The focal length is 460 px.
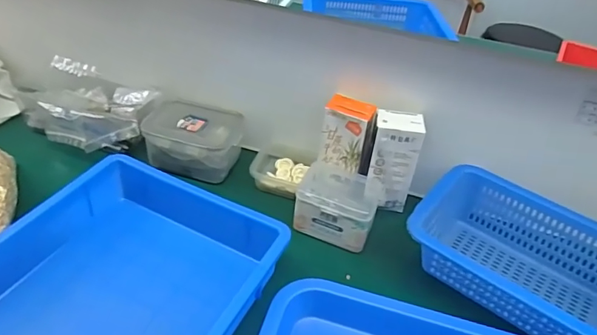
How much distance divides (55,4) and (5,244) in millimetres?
458

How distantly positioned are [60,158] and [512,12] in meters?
1.672

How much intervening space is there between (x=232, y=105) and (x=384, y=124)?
236 millimetres

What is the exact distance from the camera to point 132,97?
645 mm

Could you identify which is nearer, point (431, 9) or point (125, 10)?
point (125, 10)

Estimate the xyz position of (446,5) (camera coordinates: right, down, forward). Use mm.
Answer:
(543, -599, 1690)

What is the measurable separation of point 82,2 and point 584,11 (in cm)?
156.2

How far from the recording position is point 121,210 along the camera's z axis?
565mm

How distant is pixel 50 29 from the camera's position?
739mm

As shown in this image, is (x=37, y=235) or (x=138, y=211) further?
(x=138, y=211)

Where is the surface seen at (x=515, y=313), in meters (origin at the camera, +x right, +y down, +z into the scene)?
(0.215, 0.144, 0.481)

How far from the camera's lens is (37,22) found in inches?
28.70

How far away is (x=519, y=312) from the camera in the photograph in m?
0.476

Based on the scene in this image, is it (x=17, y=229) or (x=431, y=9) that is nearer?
(x=17, y=229)

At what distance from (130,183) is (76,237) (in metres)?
0.084

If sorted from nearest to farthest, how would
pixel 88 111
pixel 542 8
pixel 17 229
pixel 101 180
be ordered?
pixel 17 229 → pixel 101 180 → pixel 88 111 → pixel 542 8

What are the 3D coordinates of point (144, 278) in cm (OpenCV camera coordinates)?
(-16.6, 12.0, 50.5)

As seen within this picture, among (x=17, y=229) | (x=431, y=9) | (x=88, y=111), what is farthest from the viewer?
(x=431, y=9)

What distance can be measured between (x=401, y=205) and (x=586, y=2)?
1.388 metres

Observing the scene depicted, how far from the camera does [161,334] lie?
46.5cm

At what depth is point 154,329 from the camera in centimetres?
46.7

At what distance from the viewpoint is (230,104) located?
2.176 ft

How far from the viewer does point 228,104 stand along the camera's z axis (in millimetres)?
662
